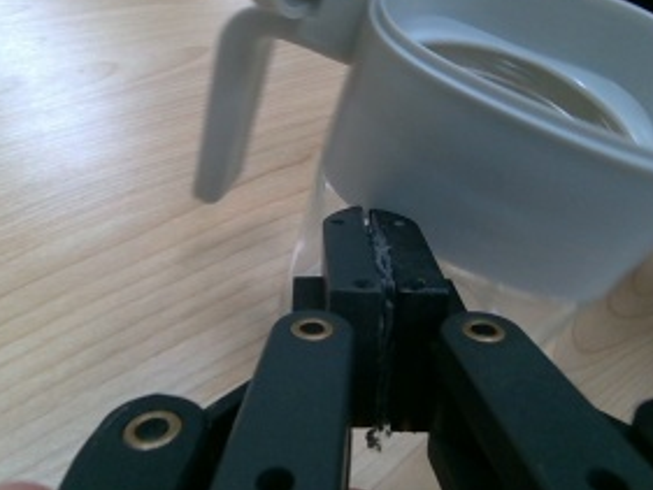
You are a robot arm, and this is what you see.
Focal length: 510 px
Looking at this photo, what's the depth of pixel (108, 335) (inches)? About 6 inches from the camera.
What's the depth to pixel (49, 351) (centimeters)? The camera is 14 centimeters from pixel (49, 351).
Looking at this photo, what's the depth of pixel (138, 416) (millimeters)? 61 millimeters or so.
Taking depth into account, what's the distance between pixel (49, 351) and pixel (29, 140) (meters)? About 0.09 meters, straight-line.
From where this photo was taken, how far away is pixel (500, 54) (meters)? Estimated at 0.13 meters.
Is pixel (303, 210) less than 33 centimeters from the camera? Yes
